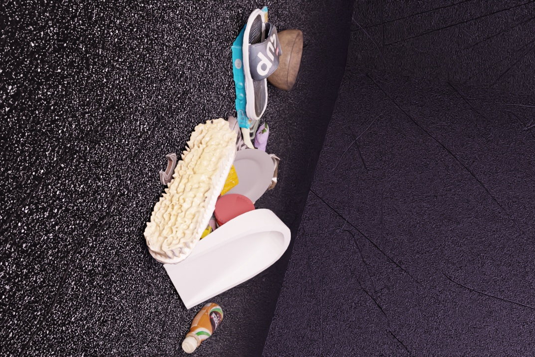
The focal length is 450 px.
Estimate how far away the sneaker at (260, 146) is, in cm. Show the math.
Edges: (252, 123), (273, 187)
True span across the line of sight ≈ 15.4 cm
Span in the image = √((273 − 252)² + (187 − 123)²) = 67 px
Depth = focal length × true span ÷ span in the image = 450 × 15.4 ÷ 67 = 103.4 cm
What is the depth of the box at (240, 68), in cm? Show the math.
Edges: (263, 7), (245, 128)
True span across the line of sight ≈ 28.2 cm
Span in the image = √((263 − 245)² + (128 − 7)²) = 122 px
Depth = focal length × true span ÷ span in the image = 450 × 28.2 ÷ 122 = 104.0 cm
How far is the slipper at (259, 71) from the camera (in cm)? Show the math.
Edges: (255, 9), (259, 119)
True span across the line of sight ≈ 23.2 cm
Span in the image = √((259 − 255)² + (119 − 9)²) = 110 px
Depth = focal length × true span ÷ span in the image = 450 × 23.2 ÷ 110 = 94.9 cm
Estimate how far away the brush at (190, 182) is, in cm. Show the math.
Edges: (221, 118), (161, 263)
True span across the line of sight ≈ 26.1 cm
Span in the image = √((221 − 161)² + (263 − 118)²) = 157 px
Depth = focal length × true span ÷ span in the image = 450 × 26.1 ÷ 157 = 74.8 cm
